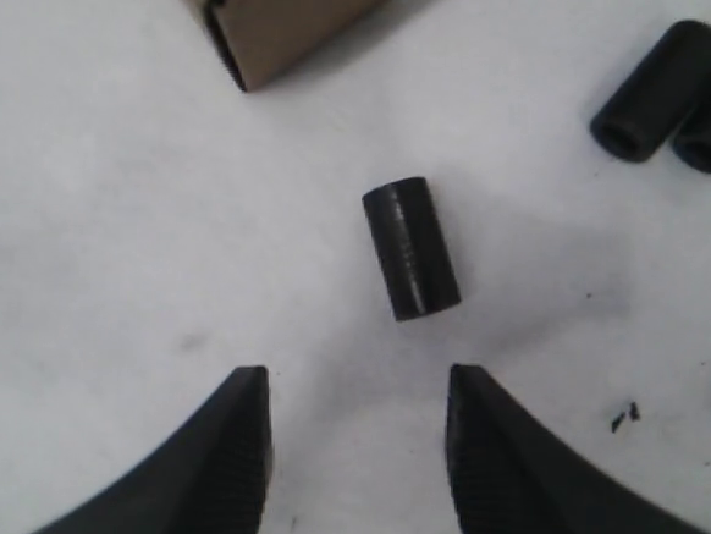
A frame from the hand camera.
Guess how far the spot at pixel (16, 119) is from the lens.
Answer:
It's roughly 16.6 cm from the lens.
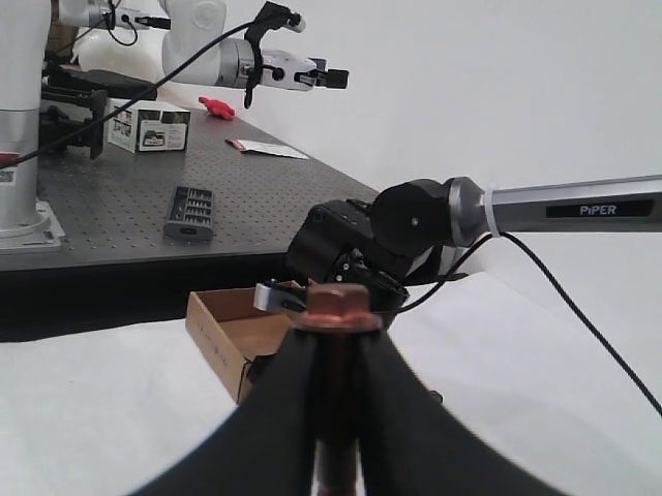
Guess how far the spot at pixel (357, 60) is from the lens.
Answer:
It's roughly 125.2 cm from the lens.
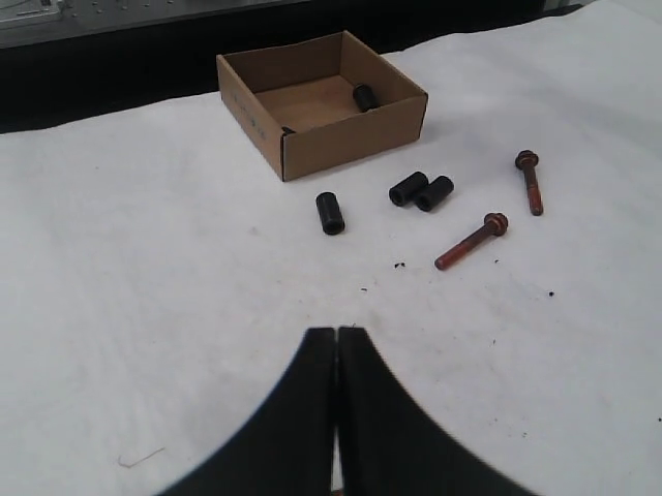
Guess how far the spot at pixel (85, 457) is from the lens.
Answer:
It's roughly 27.0 cm from the lens.
